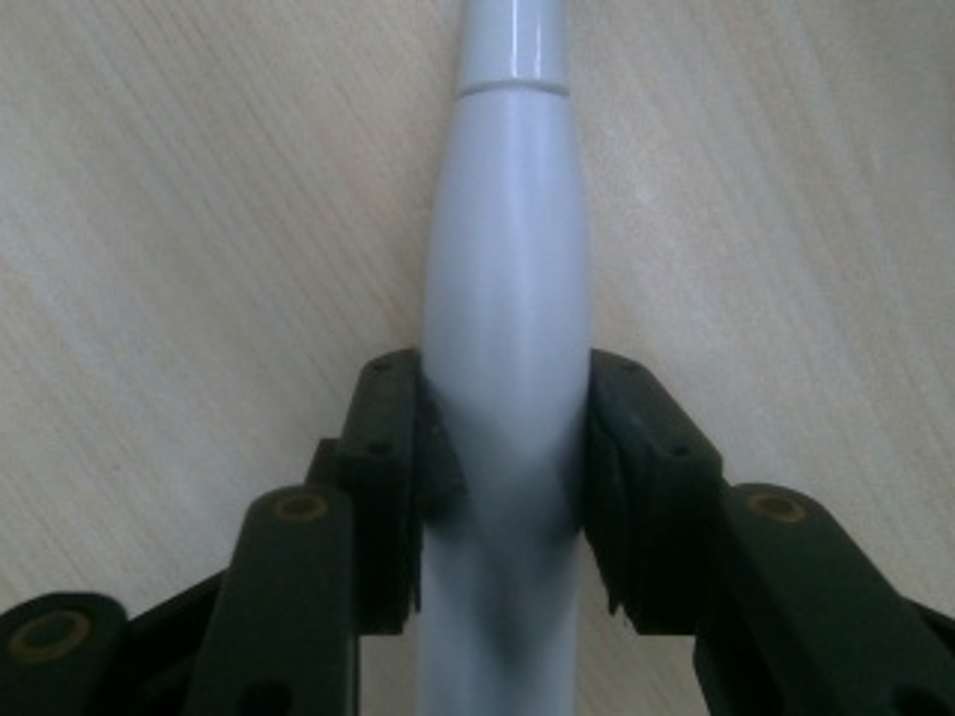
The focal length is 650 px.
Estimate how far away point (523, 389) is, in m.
0.079
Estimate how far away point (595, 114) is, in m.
0.105
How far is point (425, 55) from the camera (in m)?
0.103
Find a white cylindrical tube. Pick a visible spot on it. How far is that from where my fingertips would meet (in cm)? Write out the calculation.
Where the fingertips would meet: pixel (488, 395), depth ≈ 11.2 cm
White cylindrical tube: pixel (505, 338), depth ≈ 7.9 cm
Ahead = object depth − fingertip depth = 7.9 − 11.2 = -3.3 cm
Right of the fingertips ≈ -0.1 cm
Down from the fingertips ≈ -0.9 cm
Distance = √(ahead² + right² + down²) = √((-3.3)² + (-0.1)² + (-0.9)²) = 3.4 cm
